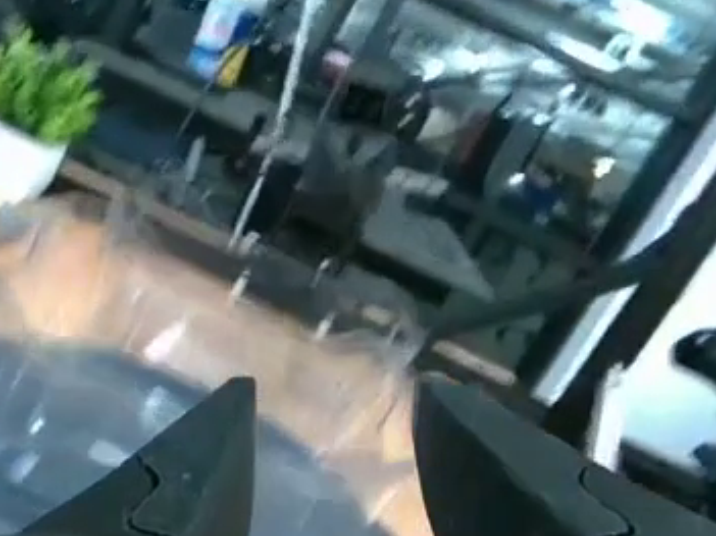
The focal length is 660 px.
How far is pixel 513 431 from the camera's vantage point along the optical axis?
83mm

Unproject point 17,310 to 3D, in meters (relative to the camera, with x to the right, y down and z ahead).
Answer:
(-0.258, 0.032, 0.468)

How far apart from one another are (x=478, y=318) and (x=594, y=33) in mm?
2093

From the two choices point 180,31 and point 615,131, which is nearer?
point 180,31

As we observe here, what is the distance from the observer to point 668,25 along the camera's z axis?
100.18 inches

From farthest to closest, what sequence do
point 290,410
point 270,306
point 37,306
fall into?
point 270,306 > point 290,410 > point 37,306

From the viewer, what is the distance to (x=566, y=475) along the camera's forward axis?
0.235ft

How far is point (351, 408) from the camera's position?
0.614 meters

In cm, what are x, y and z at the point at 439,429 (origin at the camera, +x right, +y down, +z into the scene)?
(1.0, 2.1, 8.9)

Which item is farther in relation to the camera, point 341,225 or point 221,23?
point 221,23

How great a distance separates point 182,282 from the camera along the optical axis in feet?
2.252

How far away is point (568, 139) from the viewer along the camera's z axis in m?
3.319

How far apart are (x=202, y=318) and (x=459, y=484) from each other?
57.2 cm

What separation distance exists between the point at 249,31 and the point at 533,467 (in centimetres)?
146.4

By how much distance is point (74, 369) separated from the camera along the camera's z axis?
17.15 inches

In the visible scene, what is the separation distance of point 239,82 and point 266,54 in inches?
3.19

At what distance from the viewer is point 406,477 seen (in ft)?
1.792

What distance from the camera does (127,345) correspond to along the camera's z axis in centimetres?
50.5

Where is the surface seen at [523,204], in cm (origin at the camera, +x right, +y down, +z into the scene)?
(79.3, -30.9, 342.2)

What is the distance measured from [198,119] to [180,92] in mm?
73

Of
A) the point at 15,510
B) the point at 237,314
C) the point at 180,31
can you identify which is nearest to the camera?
the point at 15,510

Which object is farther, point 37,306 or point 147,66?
point 147,66

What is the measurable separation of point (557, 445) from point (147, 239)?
2.389 feet
